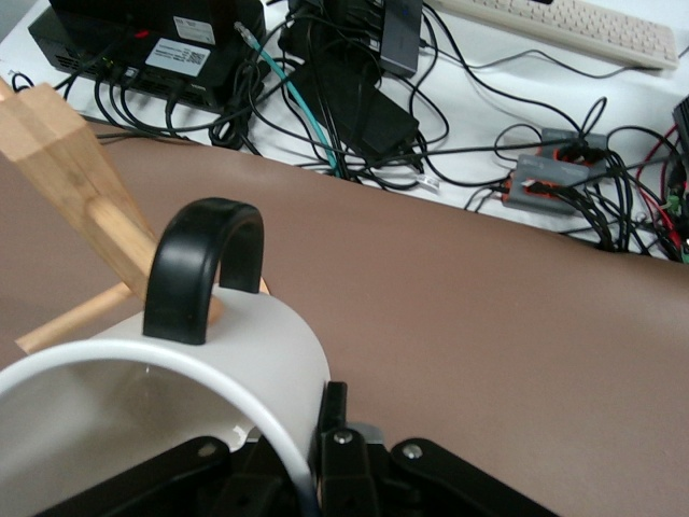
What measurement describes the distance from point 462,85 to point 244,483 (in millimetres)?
675

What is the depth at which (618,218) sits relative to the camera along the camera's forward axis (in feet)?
1.816

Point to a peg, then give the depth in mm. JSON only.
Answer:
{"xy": [76, 182], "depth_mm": 142}

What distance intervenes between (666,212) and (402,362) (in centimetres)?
42.8

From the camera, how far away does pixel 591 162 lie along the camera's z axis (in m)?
0.558

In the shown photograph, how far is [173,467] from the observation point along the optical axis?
103mm

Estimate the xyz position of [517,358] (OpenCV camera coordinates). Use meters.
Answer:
(0.191, 0.107, 0.469)

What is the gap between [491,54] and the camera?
68.2cm

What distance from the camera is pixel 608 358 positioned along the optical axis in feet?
1.572

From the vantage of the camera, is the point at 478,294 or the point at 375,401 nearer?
the point at 375,401

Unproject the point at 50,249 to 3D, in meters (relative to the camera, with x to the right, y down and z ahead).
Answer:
(-0.340, -0.016, 0.472)

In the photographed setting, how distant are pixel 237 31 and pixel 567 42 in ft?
1.776

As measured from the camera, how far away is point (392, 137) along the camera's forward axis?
554 millimetres

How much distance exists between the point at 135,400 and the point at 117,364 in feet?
0.068

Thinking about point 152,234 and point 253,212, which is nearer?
point 253,212

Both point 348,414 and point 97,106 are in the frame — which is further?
point 97,106

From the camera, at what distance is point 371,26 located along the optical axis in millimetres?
616

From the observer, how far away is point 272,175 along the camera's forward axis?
53.5cm

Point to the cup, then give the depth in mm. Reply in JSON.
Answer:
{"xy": [163, 388], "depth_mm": 169}
